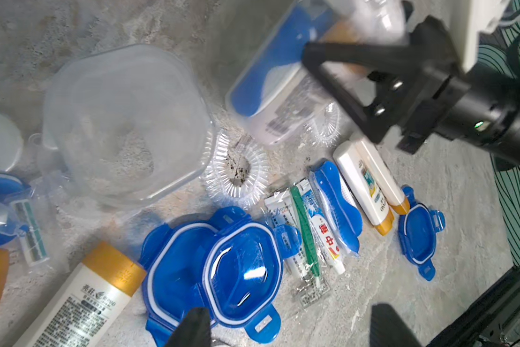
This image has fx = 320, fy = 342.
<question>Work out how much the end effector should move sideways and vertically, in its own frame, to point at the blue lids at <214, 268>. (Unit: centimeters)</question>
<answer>In the gripper frame, pointing the fingers straight at the blue lids at <214, 268> calls for a shift of 6.5 cm to the left and 13.4 cm down.</answer>
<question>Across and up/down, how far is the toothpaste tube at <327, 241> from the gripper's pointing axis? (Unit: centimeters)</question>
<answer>It's 4.4 cm to the right and 17.3 cm down in the gripper's frame.</answer>
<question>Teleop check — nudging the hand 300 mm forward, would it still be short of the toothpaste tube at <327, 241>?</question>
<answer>No</answer>
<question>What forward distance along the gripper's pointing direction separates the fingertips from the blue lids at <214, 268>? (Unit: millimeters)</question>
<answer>Approximately 136 mm.</answer>
